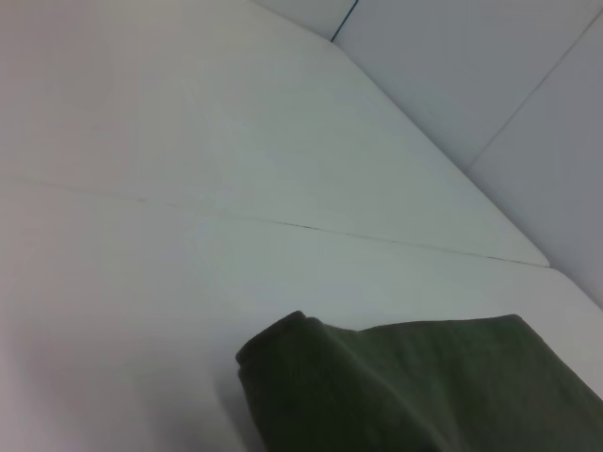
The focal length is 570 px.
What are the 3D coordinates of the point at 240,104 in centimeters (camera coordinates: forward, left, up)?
(55.2, 5.3, 12.1)

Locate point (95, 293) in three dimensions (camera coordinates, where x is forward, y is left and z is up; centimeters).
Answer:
(25.8, 8.9, -2.8)

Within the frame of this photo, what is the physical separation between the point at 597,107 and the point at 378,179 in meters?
0.36

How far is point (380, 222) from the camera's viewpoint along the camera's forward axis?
0.52 meters

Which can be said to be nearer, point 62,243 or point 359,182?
point 62,243

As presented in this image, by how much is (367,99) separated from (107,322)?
71.7cm

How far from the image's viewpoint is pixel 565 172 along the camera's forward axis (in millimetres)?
787

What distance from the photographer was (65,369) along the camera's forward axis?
0.718ft

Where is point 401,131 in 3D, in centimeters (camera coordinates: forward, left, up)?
(86.2, -15.9, 14.8)

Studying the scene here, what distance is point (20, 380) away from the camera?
20.5cm

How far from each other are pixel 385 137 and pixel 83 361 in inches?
24.17

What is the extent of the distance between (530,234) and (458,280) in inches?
13.43

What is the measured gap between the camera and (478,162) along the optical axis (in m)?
0.88

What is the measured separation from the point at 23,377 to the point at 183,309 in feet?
0.29

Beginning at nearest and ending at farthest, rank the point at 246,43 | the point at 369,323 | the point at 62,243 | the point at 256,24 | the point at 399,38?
the point at 62,243 → the point at 369,323 → the point at 246,43 → the point at 256,24 → the point at 399,38

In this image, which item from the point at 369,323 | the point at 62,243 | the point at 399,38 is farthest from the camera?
the point at 399,38

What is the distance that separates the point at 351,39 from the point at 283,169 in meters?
0.67

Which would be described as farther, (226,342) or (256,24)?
(256,24)

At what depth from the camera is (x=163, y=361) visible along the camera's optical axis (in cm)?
24.9

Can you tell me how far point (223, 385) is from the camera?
0.26 m

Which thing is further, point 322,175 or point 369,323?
point 322,175

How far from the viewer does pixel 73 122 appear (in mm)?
357

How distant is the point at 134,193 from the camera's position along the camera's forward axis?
1.100 feet
